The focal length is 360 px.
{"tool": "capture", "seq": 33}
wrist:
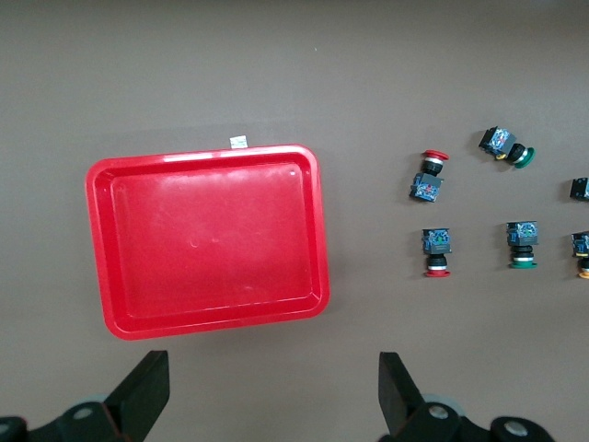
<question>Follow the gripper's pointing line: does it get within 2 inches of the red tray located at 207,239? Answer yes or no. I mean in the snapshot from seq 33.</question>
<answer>No</answer>
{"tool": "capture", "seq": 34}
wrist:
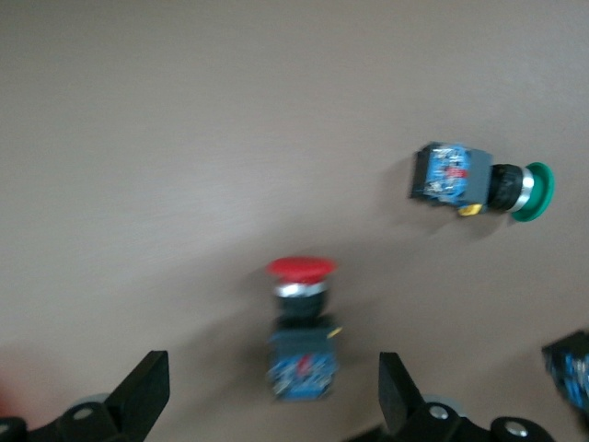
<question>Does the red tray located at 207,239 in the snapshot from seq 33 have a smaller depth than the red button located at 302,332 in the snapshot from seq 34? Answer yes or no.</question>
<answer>No</answer>
